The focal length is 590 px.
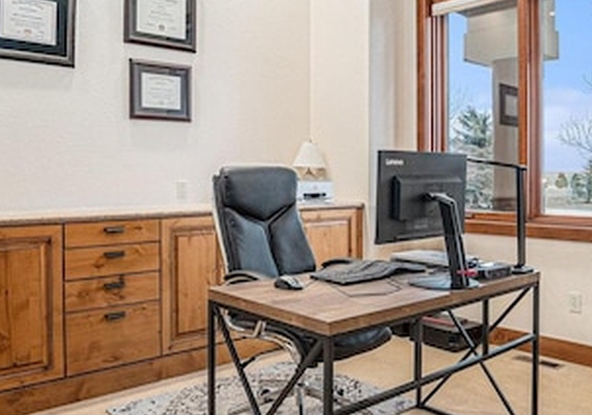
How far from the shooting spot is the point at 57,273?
289 cm

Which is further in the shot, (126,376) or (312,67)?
(312,67)

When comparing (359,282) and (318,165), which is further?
(318,165)

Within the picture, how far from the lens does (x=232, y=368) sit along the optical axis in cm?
349

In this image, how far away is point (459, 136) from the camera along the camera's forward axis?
14.4 ft

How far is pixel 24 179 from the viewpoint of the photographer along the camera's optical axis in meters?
3.26

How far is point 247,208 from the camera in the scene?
8.92ft

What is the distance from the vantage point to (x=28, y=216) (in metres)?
2.85

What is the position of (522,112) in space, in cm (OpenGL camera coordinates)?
(149, 63, -398)

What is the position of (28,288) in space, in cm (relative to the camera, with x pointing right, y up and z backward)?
(-128, -39, -280)

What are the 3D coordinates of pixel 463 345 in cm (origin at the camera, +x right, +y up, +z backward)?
(111, -92, -401)

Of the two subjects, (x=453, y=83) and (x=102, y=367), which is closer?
(x=102, y=367)

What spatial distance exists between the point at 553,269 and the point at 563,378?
2.33ft

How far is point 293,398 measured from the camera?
9.88ft

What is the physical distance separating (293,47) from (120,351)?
2.64 m

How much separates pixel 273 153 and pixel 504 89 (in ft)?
5.57

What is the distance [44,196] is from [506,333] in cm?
308

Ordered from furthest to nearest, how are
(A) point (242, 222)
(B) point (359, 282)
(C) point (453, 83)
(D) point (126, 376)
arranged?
(C) point (453, 83) > (D) point (126, 376) > (A) point (242, 222) > (B) point (359, 282)

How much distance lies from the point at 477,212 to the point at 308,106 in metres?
1.53

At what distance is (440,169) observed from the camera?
2.33 metres

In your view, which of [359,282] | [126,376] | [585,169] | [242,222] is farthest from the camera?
[585,169]

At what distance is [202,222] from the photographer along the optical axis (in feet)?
11.3

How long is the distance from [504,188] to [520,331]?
0.97 meters
